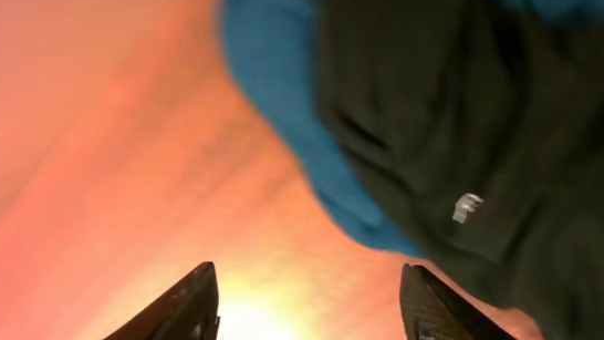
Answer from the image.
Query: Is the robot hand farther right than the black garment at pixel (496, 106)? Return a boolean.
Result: false
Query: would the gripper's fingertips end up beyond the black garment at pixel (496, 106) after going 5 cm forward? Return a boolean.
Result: false
